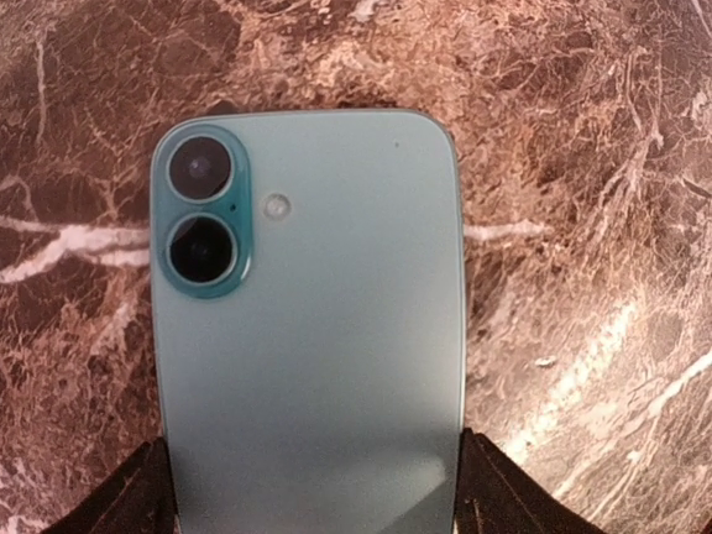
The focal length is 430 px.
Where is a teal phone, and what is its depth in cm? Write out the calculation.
Pixel: (309, 283)
Edge pixels: (153, 322), (464, 322)
Span in pixels = 464 - 153 = 311 px
Real span ≈ 6.9 cm
Depth = focal length * real span / span in pixels = 430 * 6.9 / 311 = 9.5 cm
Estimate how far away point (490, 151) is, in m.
0.098
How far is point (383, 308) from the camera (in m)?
0.089
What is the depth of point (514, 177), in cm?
9.8
